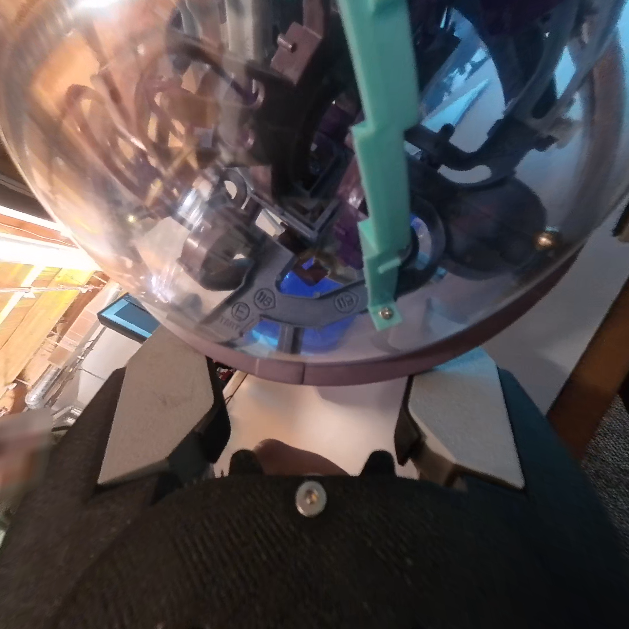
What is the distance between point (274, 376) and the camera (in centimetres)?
8.5

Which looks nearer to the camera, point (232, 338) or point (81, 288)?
point (232, 338)

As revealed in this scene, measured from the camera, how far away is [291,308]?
77 millimetres

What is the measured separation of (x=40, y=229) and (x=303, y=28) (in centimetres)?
458.6

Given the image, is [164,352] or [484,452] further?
[164,352]

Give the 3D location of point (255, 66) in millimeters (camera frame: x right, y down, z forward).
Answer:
(-12, -49, 53)

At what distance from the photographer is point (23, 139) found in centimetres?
6.0

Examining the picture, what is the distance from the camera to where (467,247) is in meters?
0.073

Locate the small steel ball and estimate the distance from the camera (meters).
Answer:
[544,239], 0.070 meters

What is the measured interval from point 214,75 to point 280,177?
0.022 meters

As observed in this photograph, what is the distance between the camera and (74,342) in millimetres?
4729

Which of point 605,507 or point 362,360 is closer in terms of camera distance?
point 362,360

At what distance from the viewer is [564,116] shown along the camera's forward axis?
0.200 ft

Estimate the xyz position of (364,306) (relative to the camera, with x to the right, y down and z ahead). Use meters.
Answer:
(0.014, -0.002, 0.075)

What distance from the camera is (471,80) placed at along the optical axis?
0.059m

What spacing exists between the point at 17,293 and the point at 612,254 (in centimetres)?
502.2

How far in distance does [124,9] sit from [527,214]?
0.098 metres

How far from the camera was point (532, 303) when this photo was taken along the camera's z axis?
7.7 cm
